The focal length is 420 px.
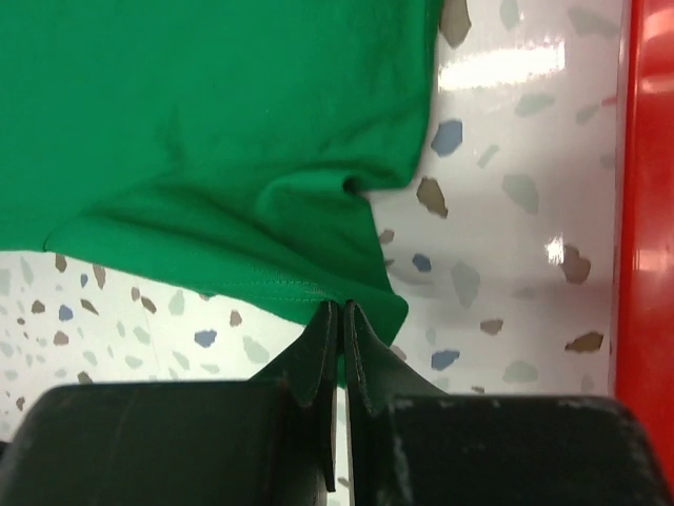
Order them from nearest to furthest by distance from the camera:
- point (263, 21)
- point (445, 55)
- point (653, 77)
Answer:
point (653, 77) → point (445, 55) → point (263, 21)

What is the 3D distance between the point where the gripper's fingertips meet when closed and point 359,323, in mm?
33

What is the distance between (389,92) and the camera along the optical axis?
6.91 inches

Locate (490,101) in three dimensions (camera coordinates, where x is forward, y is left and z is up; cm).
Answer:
(16.4, -5.8, 6.3)

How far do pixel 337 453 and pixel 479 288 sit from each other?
0.12 meters

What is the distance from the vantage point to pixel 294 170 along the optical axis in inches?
7.95

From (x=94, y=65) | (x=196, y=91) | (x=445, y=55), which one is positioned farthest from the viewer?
(x=94, y=65)

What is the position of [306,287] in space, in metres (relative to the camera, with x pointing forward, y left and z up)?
(0.170, 0.016, -0.011)

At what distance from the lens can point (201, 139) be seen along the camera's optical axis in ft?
0.71

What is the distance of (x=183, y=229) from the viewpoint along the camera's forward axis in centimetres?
21.9

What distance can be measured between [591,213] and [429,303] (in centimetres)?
7.8

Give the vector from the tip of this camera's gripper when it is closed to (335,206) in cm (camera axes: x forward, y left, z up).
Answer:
(4.8, 0.3, 4.3)

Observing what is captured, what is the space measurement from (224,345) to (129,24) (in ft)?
0.61

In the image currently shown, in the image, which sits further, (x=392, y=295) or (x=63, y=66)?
(x=63, y=66)

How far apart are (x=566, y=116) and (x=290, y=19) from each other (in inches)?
4.83

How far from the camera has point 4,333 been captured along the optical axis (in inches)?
13.90

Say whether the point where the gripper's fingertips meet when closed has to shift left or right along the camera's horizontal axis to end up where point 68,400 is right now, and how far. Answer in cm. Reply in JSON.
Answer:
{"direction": "left", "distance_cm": 2.1}

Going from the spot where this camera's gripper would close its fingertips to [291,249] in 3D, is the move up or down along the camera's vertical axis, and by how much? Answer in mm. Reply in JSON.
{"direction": "up", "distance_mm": 23}

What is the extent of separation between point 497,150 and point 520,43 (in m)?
0.04

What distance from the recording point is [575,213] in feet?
0.54

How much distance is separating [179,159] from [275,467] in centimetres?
22.1

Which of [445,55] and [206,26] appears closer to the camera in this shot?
[445,55]

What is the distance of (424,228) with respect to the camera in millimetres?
188

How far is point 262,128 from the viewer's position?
0.20 m

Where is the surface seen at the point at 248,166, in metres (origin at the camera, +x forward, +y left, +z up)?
(0.211, 0.050, 0.048)

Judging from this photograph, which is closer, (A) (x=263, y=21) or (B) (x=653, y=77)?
(B) (x=653, y=77)

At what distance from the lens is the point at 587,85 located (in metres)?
0.15
